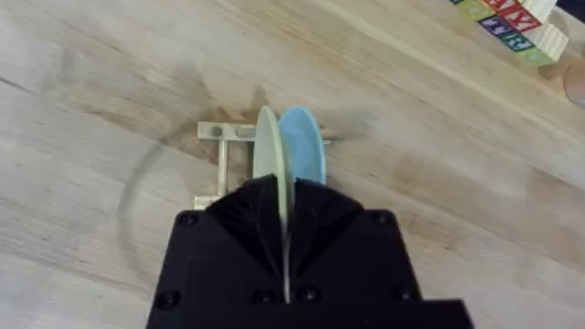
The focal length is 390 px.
Find the distance between the surface at (26, 56) and the camera. (Unit: centimetres) A rough figure will do.
approx. 32 cm

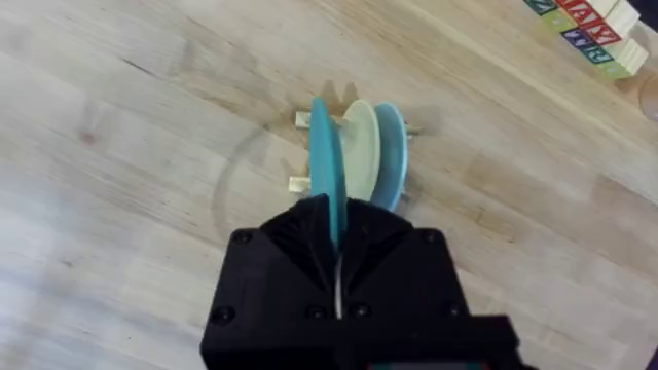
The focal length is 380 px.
Find the distance between the pale yellow plate near (360, 144) and the camera. (Unit: centimetres) A rough figure will do.
approx. 33 cm

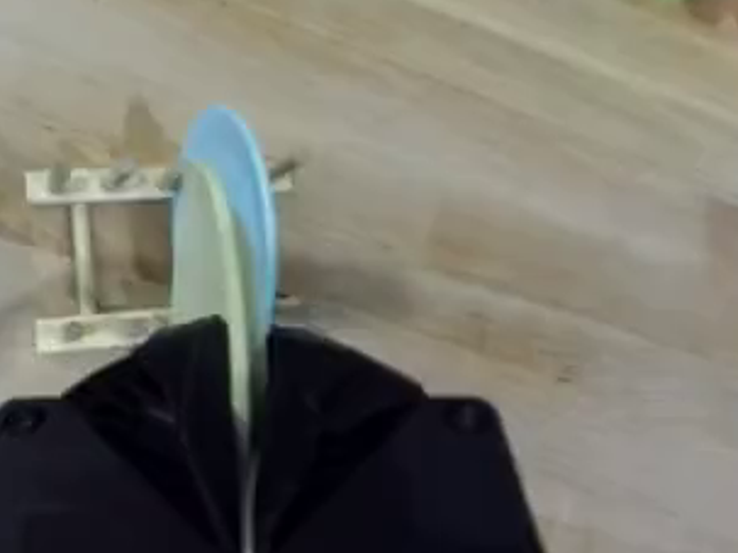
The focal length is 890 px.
Find the distance between the small light-wood dish rack near (110, 249) and the camera. (Unit: centimetres) A rough figure will do.
approx. 41 cm

